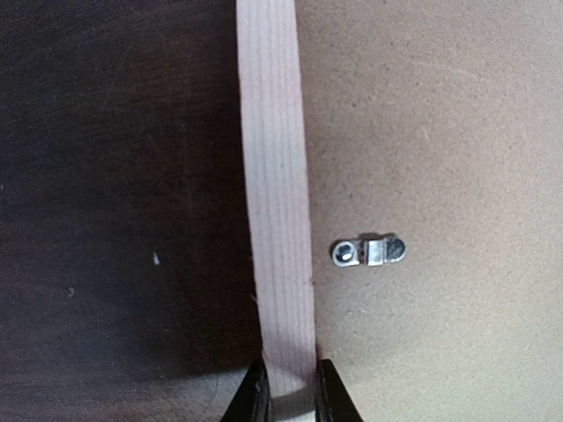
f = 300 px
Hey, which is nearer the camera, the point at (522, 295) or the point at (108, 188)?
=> the point at (108, 188)
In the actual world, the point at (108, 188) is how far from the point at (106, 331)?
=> 5.3 cm
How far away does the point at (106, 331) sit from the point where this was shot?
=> 9.1 cm
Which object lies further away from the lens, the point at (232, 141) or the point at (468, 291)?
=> the point at (468, 291)
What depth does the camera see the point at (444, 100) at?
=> 9.5 cm
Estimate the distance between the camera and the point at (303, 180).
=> 8.4 cm
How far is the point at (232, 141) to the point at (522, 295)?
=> 15.4 cm
